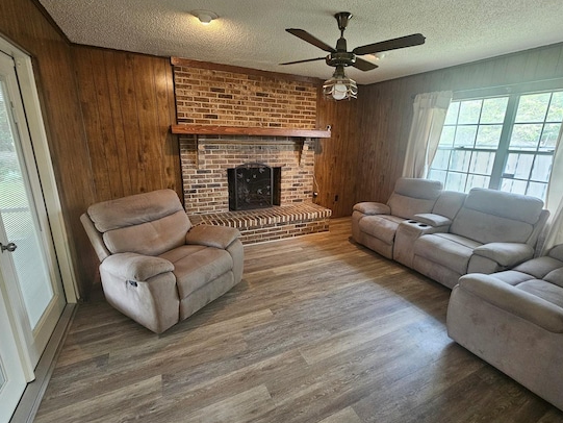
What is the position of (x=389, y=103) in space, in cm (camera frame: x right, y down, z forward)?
(178, -176, 449)

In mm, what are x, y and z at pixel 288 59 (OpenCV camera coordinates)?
(102, -1876, 3467)

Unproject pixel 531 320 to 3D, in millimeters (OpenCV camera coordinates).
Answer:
(1487, 647, 1578)

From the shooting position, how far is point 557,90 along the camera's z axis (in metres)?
2.68

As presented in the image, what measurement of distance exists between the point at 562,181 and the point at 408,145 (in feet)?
6.18

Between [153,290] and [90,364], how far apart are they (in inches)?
23.7

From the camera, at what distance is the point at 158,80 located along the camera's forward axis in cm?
354

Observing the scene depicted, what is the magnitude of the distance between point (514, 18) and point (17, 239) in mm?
3925

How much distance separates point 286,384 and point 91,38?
360 cm

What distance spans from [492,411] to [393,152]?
3.70 meters

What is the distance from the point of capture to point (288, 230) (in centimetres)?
419

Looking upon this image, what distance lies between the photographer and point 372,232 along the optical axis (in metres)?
3.62

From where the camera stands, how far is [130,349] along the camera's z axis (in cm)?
202

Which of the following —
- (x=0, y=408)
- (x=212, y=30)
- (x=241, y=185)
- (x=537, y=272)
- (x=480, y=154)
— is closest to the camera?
(x=0, y=408)

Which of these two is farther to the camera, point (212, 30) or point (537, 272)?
point (212, 30)

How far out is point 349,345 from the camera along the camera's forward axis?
6.69 ft

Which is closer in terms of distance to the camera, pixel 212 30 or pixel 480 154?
pixel 212 30

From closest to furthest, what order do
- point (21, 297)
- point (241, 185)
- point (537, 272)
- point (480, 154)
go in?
1. point (21, 297)
2. point (537, 272)
3. point (480, 154)
4. point (241, 185)

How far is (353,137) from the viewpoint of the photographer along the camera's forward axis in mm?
5076

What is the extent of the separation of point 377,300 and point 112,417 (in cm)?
214

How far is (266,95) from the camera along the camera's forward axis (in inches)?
164

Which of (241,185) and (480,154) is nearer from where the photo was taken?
(480,154)

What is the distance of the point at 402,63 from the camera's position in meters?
3.44
